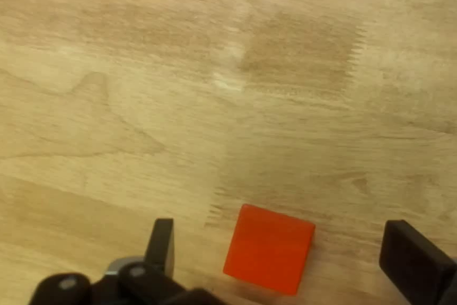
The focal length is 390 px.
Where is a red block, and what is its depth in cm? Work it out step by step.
Position in the image: (270, 250)
Endpoints: (232, 239), (306, 261)
Apparent size = sqrt((306 - 232)**2 + (261 - 239)**2) = 77 px
Real size ~ 3.3 cm
Distance = focal length * real size / apparent size = 390 * 3.3 / 77 = 16.7 cm
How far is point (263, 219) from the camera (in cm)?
16.9
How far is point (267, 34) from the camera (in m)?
0.21
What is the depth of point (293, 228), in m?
0.17
